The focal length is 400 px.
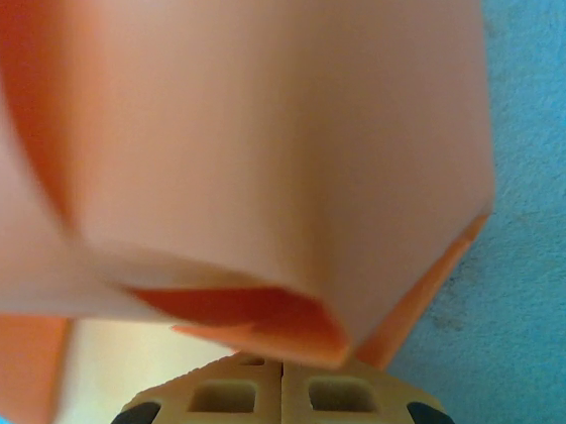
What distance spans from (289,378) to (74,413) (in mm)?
121

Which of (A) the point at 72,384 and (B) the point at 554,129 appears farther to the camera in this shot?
(A) the point at 72,384

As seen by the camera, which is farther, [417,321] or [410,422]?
[417,321]

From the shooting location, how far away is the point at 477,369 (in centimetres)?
8.1

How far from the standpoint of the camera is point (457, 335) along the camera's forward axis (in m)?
0.083

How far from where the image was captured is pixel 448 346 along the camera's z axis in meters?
0.084

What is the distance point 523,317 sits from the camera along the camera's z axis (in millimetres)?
77

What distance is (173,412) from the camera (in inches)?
2.42

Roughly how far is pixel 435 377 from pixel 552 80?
0.064m

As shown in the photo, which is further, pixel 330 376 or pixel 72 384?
pixel 72 384

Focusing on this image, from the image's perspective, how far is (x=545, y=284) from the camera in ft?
0.246

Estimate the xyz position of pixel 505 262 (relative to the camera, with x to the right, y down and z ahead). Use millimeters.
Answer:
(44, 10, 79)

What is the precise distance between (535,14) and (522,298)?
0.055 meters

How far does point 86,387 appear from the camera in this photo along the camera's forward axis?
0.146 meters

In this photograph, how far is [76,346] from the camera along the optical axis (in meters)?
0.147

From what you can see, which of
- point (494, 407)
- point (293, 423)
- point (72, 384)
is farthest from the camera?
point (72, 384)

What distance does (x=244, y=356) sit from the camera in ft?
0.266

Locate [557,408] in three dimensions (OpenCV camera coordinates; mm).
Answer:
(51, 37, 74)

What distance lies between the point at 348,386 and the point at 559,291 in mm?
43

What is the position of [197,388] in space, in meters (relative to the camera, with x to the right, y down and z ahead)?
(-0.015, 0.031, 0.069)

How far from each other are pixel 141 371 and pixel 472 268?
111 millimetres

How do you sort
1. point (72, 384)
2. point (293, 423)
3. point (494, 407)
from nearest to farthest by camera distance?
1. point (293, 423)
2. point (494, 407)
3. point (72, 384)

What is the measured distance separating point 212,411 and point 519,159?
0.247ft
